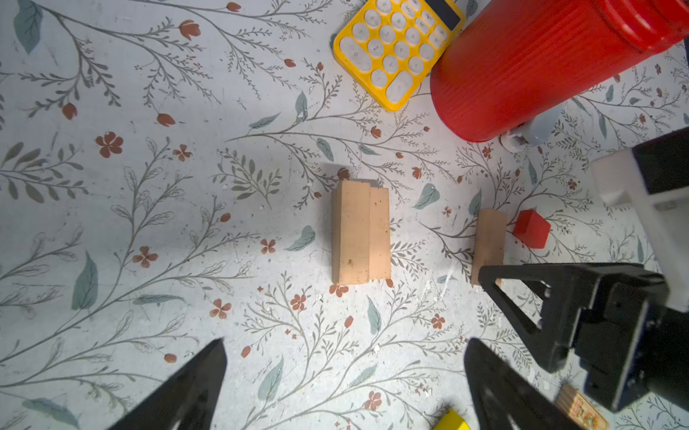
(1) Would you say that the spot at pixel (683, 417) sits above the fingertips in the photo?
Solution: No
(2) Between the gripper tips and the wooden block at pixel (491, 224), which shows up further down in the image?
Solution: The gripper tips
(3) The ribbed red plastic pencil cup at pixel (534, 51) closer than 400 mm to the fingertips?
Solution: Yes
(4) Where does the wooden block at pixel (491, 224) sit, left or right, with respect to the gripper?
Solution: right
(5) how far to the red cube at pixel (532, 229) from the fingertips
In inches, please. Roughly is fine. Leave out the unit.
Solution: 11
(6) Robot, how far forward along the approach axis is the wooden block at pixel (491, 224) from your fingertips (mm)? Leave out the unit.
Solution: 155
